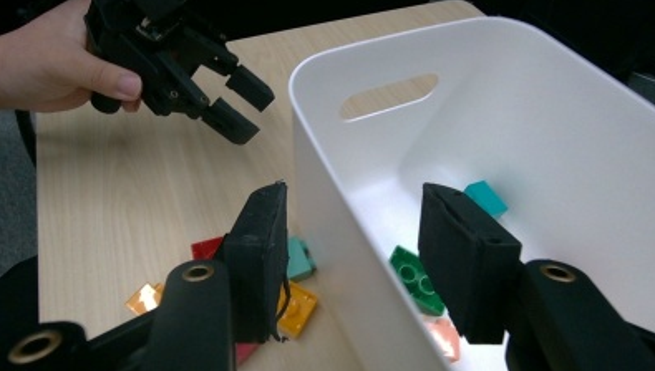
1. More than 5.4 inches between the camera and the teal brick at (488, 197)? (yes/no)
yes
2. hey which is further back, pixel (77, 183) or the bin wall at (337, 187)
pixel (77, 183)
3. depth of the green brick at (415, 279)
10.1 inches
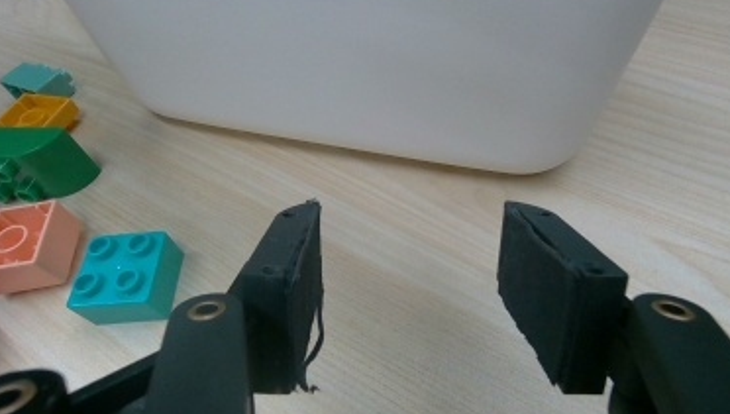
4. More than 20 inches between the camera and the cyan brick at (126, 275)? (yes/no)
no
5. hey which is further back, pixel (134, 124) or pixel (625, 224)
pixel (134, 124)
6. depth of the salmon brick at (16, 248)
6.9 inches
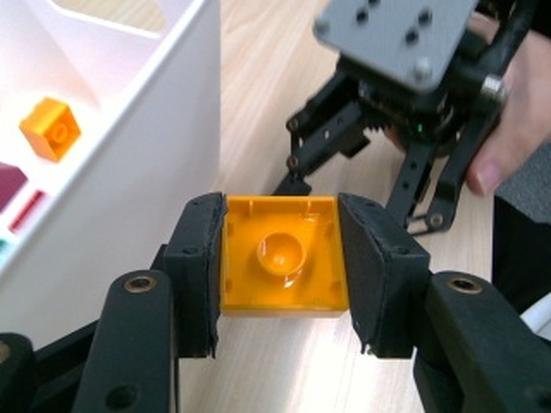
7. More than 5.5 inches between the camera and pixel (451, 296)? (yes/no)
no
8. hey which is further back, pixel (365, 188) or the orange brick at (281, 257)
pixel (365, 188)
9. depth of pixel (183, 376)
8.0 inches
